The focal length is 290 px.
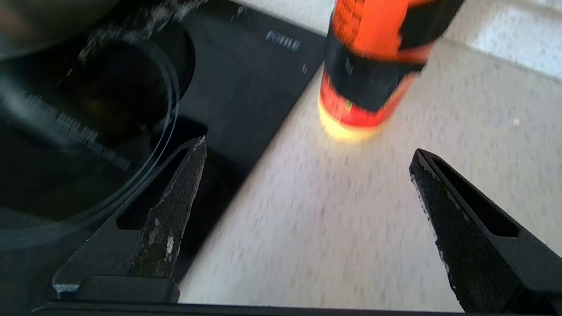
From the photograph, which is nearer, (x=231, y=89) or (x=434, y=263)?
(x=434, y=263)

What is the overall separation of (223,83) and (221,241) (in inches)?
4.63

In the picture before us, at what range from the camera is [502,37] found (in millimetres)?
236

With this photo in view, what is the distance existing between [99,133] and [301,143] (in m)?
0.14

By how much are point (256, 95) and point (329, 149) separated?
68 millimetres

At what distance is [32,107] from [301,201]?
0.674 feet

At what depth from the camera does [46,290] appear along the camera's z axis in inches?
6.36

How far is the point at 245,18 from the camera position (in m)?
0.24

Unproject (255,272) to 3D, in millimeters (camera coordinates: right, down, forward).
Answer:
(-16, 65, 165)

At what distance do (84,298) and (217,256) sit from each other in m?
0.12

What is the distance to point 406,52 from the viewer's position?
135 millimetres

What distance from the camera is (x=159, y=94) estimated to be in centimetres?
21.3

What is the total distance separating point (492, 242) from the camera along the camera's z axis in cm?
6.9

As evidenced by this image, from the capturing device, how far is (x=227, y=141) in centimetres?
19.8

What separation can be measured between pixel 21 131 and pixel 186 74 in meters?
0.12

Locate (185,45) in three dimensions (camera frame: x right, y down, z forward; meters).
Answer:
(-0.079, -0.095, 0.232)

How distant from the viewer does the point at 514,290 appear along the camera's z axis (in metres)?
0.06

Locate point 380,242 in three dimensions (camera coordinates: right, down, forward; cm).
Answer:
(6.0, 4.9, 17.3)

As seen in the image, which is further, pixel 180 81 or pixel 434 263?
pixel 180 81

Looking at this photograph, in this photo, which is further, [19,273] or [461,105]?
[461,105]

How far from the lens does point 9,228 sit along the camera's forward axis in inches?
6.85
